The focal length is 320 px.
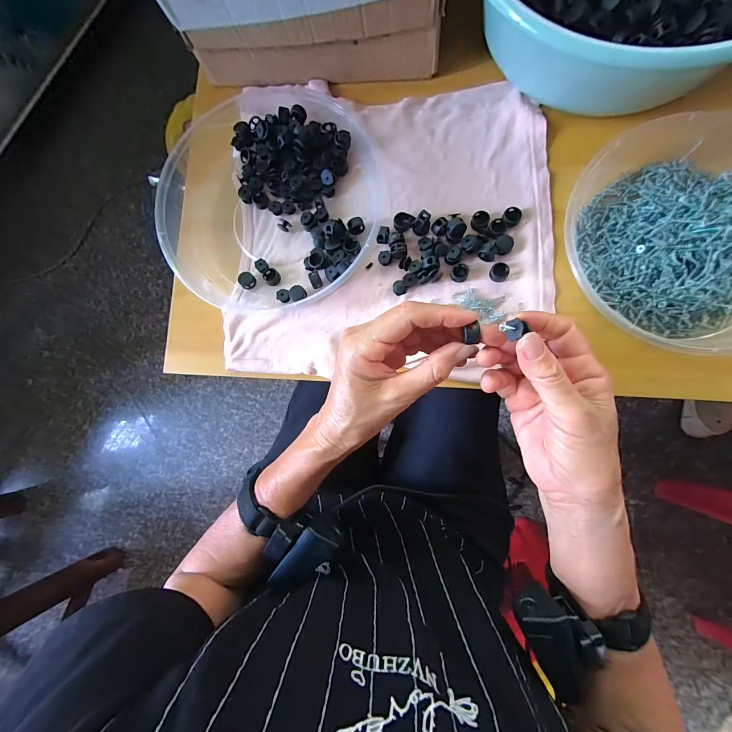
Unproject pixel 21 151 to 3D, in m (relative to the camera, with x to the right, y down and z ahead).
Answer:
(-1.053, -0.657, 0.971)

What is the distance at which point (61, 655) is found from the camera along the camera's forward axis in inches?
7.64

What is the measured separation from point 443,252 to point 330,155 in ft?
0.527

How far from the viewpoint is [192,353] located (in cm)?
38.2

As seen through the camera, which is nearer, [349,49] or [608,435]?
[608,435]

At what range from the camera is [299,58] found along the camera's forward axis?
1.091ft

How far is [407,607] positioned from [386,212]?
1.181 ft

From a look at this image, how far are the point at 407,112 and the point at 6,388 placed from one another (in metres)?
1.574

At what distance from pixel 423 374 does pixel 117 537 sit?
1.117 metres

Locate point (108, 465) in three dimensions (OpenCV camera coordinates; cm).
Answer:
(-75.4, 29.1, 92.9)

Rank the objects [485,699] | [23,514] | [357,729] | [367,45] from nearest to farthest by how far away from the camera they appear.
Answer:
[357,729]
[485,699]
[367,45]
[23,514]

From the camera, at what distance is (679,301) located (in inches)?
10.74

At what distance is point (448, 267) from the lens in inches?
12.51

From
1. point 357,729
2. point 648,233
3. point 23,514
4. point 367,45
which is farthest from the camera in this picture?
point 23,514

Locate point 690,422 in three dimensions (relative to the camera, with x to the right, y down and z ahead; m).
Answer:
(0.732, 0.128, 0.717)

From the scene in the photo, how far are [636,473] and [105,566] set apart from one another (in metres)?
1.366

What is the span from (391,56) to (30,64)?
4.184ft

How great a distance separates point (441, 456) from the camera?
16.51 inches

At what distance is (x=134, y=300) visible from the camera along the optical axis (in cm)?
95.2

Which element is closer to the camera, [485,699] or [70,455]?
[485,699]

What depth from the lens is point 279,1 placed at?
28.0 cm

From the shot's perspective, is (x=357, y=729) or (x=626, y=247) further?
(x=626, y=247)

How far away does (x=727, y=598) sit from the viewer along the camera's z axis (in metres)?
0.708
